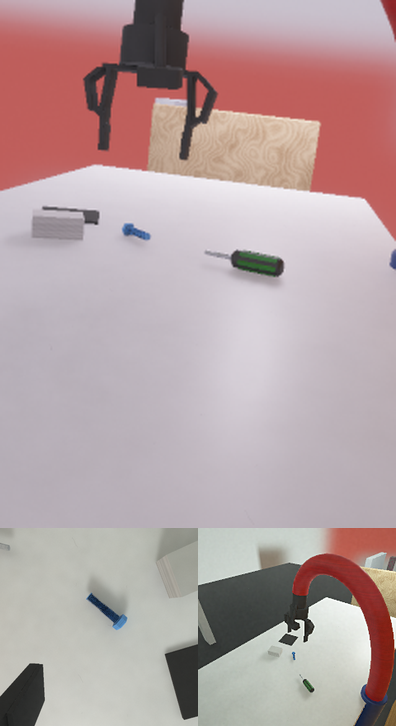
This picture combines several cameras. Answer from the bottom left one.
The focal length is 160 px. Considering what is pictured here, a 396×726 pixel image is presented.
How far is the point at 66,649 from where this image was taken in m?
0.190

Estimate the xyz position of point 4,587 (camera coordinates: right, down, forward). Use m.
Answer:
(-0.106, -0.044, 0.178)

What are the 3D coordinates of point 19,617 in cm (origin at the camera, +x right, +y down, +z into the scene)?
(-9.1, -1.1, 18.3)

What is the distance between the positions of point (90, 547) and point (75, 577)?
0.117 feet

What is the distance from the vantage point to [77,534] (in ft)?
0.572

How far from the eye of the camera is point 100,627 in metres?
0.188

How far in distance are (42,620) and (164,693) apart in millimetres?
167

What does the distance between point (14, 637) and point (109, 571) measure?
13.2 cm

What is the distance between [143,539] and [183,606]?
8.5 centimetres

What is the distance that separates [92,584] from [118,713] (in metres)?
0.158

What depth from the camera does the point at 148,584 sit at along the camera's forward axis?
0.184 metres

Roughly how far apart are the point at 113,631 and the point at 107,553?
8.5 cm

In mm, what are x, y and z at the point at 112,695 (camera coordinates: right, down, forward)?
(16, 82, 199)

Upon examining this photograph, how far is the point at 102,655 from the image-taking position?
0.631ft

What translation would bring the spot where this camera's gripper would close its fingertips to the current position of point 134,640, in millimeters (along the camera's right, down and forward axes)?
(19, -16, 102)

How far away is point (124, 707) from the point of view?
0.661ft

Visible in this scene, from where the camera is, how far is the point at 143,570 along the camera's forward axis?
0.182 metres

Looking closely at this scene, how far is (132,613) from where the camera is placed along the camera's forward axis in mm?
187

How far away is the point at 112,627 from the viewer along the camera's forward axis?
189 mm

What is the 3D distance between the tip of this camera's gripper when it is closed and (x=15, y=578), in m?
0.168
